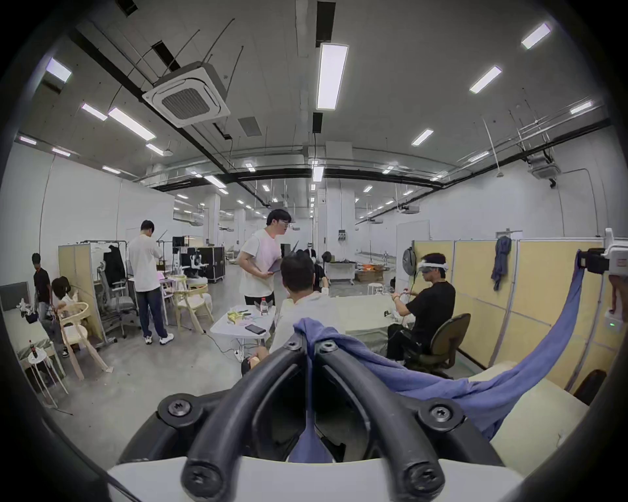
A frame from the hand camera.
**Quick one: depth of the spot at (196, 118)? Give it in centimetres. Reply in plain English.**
From the viewpoint of this photo, the spot at (196, 118) is 195.4 cm away.

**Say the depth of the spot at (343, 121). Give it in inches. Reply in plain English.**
The spot at (343, 121) is at a depth of 195.8 in.

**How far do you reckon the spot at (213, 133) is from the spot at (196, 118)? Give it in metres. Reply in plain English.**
The spot at (196, 118) lies at a distance from the spot at (213, 133) of about 4.142 m.

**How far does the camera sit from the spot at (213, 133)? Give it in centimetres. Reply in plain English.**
Along the camera's viewing axis, the spot at (213, 133) is 504.5 cm out.

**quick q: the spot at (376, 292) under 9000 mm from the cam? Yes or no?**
yes

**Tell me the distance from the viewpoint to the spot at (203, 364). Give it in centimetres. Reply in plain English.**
The camera is separated from the spot at (203, 364) by 159.3 cm.

